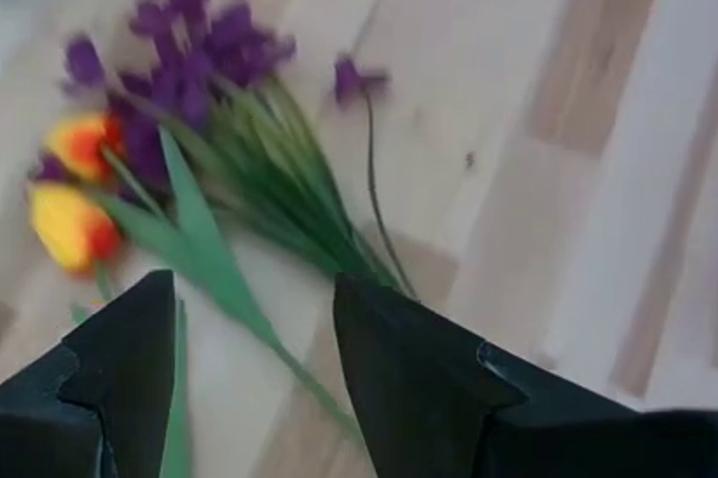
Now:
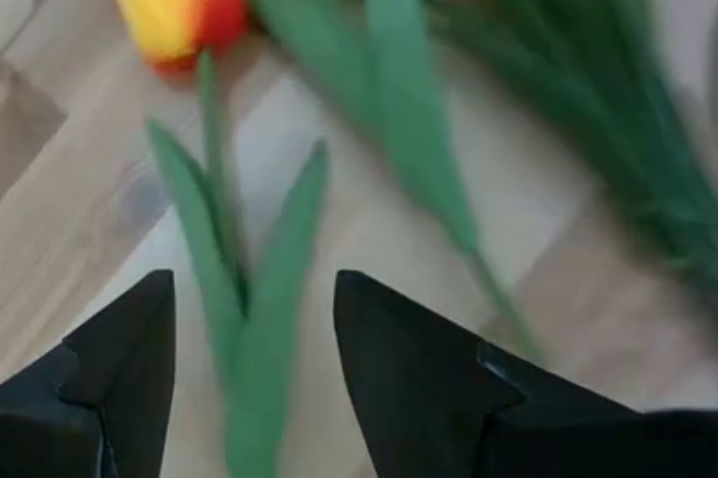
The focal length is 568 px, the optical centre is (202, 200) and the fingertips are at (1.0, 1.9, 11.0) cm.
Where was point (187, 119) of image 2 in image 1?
[94, 299]
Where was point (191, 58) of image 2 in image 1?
[89, 265]
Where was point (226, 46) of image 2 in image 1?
[107, 252]
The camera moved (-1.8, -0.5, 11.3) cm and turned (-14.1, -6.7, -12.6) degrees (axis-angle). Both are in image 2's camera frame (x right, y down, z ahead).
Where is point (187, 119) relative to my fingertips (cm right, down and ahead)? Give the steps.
In image 1: (94, 299)
Lens distortion: small, but there's too little parallax to triangulate reliably
Depth by eye ≈ 17.3 cm
Right of the camera = (x - centre x) · depth / focal length = (187 - 202) · 17.3 / 568 = -0.5 cm
Down from the camera = (y - centre y) · depth / focal length = (119 - 200) · 17.3 / 568 = -2.5 cm
Offset = (right, down, depth) - fingertips = (-0.5, -2.5, 17.3) - (1.0, 1.9, 11.0) = (-1.5, -4.4, 6.3) cm
Between the fingers? no
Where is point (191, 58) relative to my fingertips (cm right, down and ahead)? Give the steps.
In image 1: (89, 265)
Lens distortion: small
With the camera's turn undone = (89, 265) rotated by (14.1, 6.7, 12.6) degrees = (160, 107)
Parallax in y = 107 - 58 = 49 px
Pixels from centre = 107 - 200 = -93 px
Depth = (focal length · move down - pixels from centre · move ahead) / parallax = (568 · (-0.5) - (-93) · 11.3) / 49 = (-284 - (-1050.9)) / 49 = 766.9 / 49 = 15.7 cm
Right of the camera = (x - centre x) · depth / focal length = (191 - 202) · 15.7 / 568 = -0.3 cm
Down from the camera = (y - centre y) · depth / focal length = (58 - 200) · 15.7 / 568 = -3.9 cm
Offset = (right, down, depth) - fingertips = (-0.3, -3.9, 15.7) - (1.0, 1.9, 11.0) = (-1.3, -5.8, 4.7) cm
Between the fingers? no
